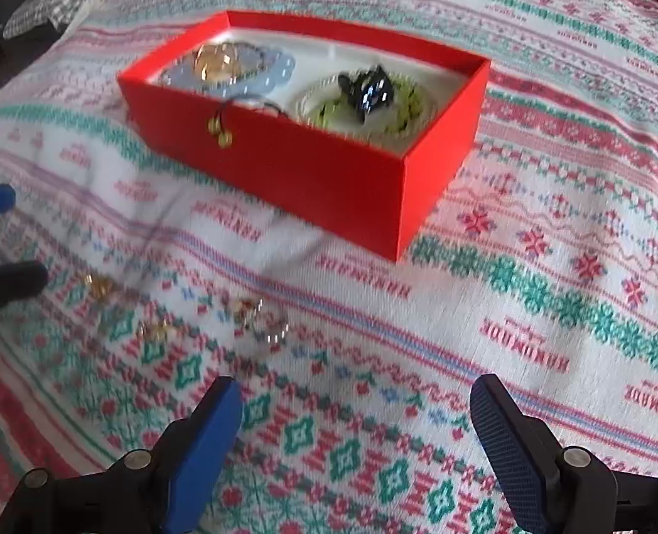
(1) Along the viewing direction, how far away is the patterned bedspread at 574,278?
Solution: In this image, the depth of the patterned bedspread at 574,278 is roughly 0.15 meters.
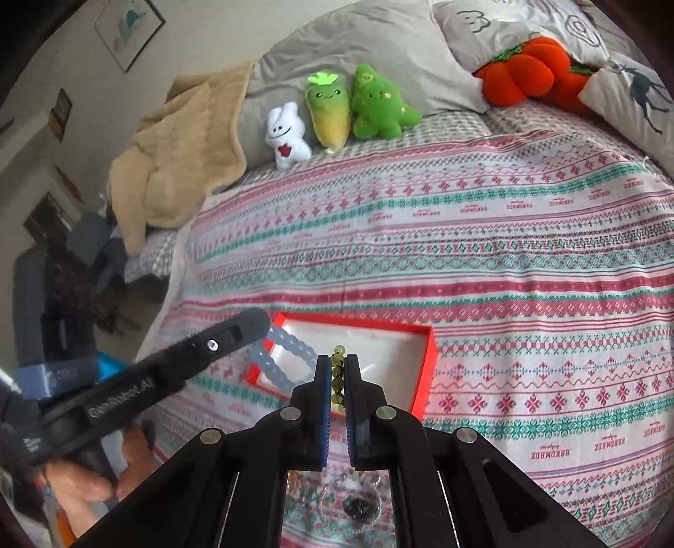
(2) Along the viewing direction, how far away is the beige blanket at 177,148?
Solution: In this image, the depth of the beige blanket at 177,148 is roughly 0.76 meters.
